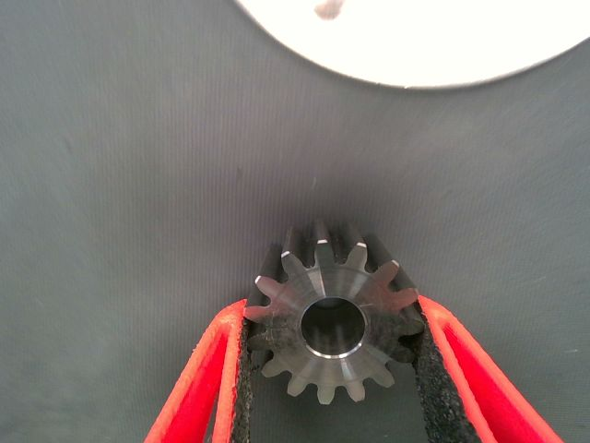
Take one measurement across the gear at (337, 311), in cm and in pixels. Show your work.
Physical span ≈ 4.4 cm
Edge pixels: (296, 395), (374, 238)
Apparent span = sqrt((374 - 296)^2 + (395 - 238)^2) = 175 px
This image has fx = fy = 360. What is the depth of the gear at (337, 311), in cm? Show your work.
Depth = focal length * physical span / apparent span = 360 * 4.4 / 175 = 9.1 cm
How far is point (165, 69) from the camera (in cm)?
10.1
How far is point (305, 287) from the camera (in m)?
0.078
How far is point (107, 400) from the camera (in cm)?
12.3
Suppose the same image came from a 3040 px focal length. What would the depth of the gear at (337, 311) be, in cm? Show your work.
Depth = focal length * physical span / apparent span = 3040 * 4.4 / 175 = 76.4 cm
